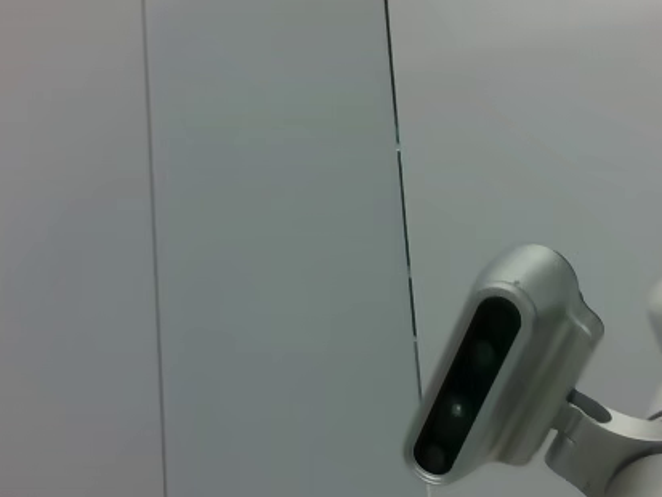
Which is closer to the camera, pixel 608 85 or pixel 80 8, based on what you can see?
pixel 80 8

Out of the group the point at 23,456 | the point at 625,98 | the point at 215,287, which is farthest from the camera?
the point at 625,98

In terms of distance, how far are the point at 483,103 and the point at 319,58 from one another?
161 mm

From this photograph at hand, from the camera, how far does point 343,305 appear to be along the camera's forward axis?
33.32 inches

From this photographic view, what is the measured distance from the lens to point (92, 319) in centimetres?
60.9

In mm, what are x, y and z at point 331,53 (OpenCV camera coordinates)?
(0, -176, 891)

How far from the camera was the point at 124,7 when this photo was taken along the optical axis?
688 mm

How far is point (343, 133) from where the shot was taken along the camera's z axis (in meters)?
0.887

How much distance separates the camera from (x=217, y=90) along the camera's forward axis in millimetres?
753

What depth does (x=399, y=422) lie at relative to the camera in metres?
0.896

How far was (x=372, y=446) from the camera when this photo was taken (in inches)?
33.69

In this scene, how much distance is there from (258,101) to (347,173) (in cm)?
12.5

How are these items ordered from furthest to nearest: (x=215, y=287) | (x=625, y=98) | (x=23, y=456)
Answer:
(x=625, y=98)
(x=215, y=287)
(x=23, y=456)

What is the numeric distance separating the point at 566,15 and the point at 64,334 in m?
0.550

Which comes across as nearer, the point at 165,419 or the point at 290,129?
the point at 165,419

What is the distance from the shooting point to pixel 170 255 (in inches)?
26.80

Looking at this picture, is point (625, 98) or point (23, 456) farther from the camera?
point (625, 98)

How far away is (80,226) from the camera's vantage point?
614mm

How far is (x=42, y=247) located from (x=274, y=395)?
24.2 cm

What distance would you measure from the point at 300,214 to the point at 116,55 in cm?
21.6

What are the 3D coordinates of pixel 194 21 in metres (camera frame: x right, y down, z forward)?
(-0.104, -0.173, 0.747)

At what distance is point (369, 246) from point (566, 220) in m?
0.174

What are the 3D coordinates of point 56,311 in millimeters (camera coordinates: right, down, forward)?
(-167, 39, 586)
